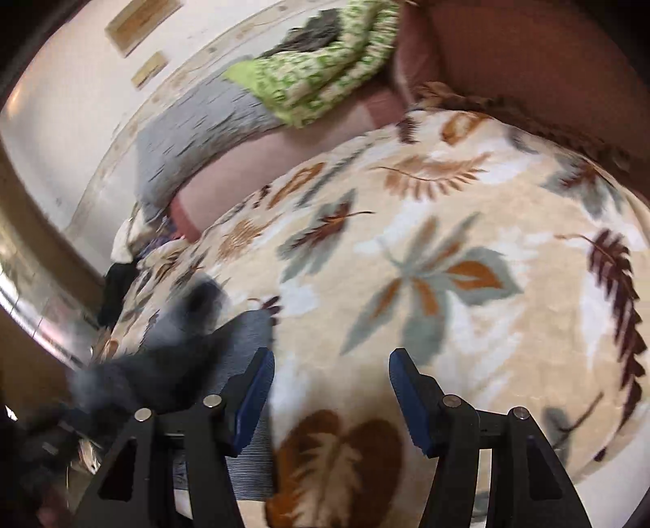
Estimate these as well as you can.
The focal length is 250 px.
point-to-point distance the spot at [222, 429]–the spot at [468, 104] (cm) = 59.8
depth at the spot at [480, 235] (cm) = 19.6
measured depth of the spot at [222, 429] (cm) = 6.6
